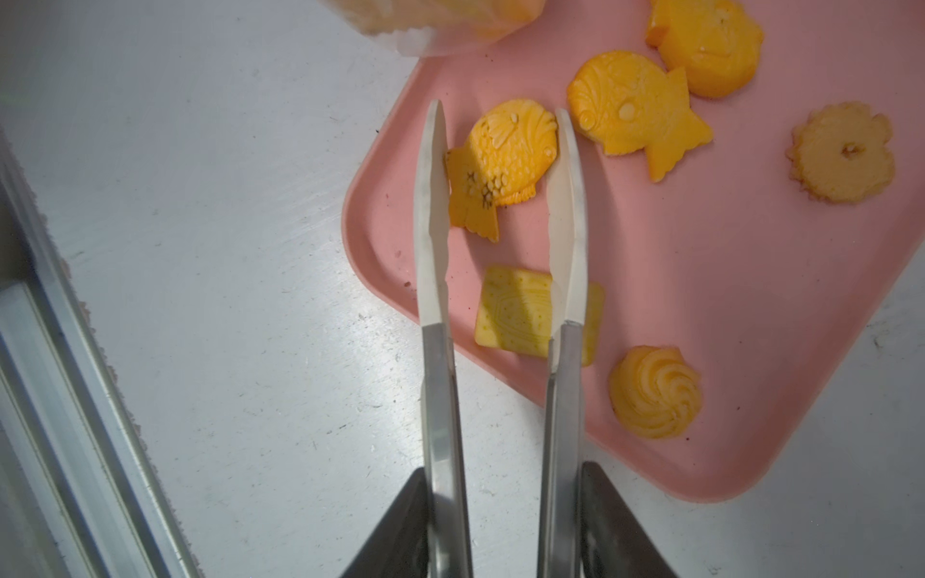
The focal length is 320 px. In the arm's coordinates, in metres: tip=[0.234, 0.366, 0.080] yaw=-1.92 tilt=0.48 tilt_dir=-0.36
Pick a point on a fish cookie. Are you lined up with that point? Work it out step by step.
Fish cookie: pixel (500, 159)
Where the gripper would land: (492, 413)
Error right in the picture ≈ 0.001 m
Error up in the picture ≈ 0.107 m
Picture right, in the arm's axes = (cos(yaw), sin(yaw)) = (cos(-1.92), sin(-1.92)) = (-0.342, -0.940)
Picture up, in the arm's axes = (-sin(yaw), cos(yaw)) = (0.940, -0.342)
Move = error right × picture right + error up × picture up = 0.001 × (-0.342, -0.940) + 0.107 × (0.940, -0.342) = (0.100, -0.038) m
Target = tip + move = (0.234, 0.366) + (0.100, -0.038) = (0.334, 0.328) m
Distance to move = √(0.100² + (-0.038)²) = 0.107 m
Lined up (within 0.02 m)? 0.107 ≥ 0.02, so no
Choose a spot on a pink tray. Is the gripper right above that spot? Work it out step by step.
Pink tray: pixel (702, 301)
Where the gripper would land: (492, 413)
Error right in the picture ≈ 0.097 m
Error up in the picture ≈ 0.052 m
Picture right, in the arm's axes = (cos(yaw), sin(yaw)) = (cos(-1.92), sin(-1.92)) = (-0.342, -0.940)
Picture up, in the arm's axes = (-sin(yaw), cos(yaw)) = (0.940, -0.342)
Move = error right × picture right + error up × picture up = 0.097 × (-0.342, -0.940) + 0.052 × (0.940, -0.342) = (0.016, -0.109) m
Target = tip + move = (0.234, 0.366) + (0.016, -0.109) = (0.250, 0.257) m
Distance to move = √(0.016² + (-0.109)²) = 0.110 m
Lined up (within 0.02 m)? 0.110 ≥ 0.02, so no
